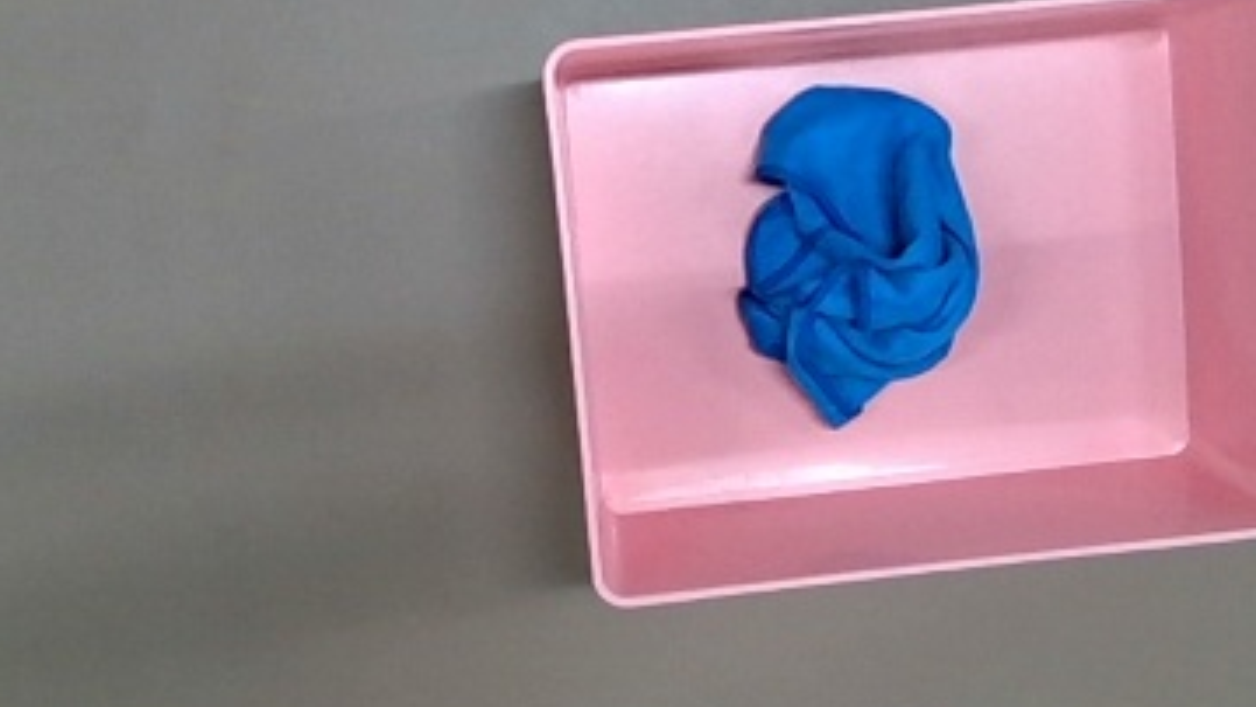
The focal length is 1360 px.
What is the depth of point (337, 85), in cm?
64.7
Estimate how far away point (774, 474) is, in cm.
67.3
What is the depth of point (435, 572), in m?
0.674
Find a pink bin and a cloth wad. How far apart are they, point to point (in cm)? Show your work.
Pink bin: pixel (1075, 267), depth ≈ 66.5 cm
Cloth wad: pixel (855, 250), depth ≈ 62.6 cm
Offset in the image plane ≈ 11.8 cm
Depth offset = 66.5 - 62.6 = 3.9 cm
Straight-line distance = √(offset in the image plane² + depth offset²) = √(11.8² + 3.9²) = 12.4 cm
